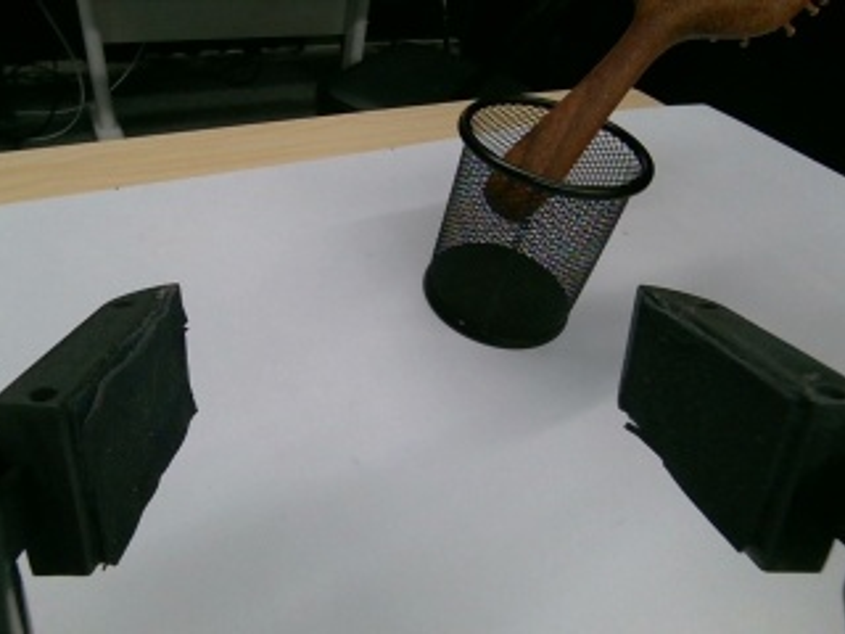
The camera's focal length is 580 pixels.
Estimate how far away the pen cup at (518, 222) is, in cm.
27.2
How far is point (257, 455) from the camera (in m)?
0.236
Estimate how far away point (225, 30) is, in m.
1.575
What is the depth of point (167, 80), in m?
1.885
